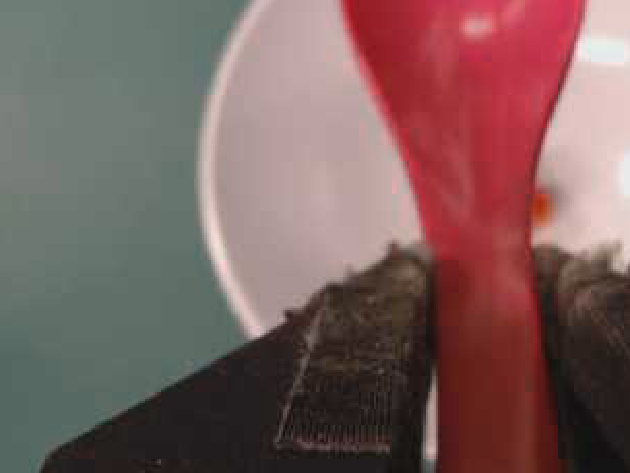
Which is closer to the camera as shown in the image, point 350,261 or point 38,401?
point 350,261

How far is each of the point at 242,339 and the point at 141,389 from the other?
0.033 m

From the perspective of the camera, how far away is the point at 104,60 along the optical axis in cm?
43.2

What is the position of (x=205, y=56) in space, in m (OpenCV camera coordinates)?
(-0.034, -0.056, 0.422)

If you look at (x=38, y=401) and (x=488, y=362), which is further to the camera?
(x=38, y=401)

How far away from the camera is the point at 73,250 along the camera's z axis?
416mm

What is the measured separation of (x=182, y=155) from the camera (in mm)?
415

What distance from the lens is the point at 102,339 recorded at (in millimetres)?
405

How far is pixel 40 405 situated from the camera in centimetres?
40.4

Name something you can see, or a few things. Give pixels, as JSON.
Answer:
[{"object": "spoon", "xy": [465, 9]}, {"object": "red block", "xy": [542, 205]}]

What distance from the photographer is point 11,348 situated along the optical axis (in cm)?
41.2

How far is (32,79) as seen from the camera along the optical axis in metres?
0.438

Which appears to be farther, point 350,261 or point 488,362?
point 350,261

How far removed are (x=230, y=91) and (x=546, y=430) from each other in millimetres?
222

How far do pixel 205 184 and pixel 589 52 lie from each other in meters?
0.117

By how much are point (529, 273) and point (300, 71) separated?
21.6 cm

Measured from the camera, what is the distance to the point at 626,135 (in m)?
0.364

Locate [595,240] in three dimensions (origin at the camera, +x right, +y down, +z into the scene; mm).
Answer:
(75, 1, 358)
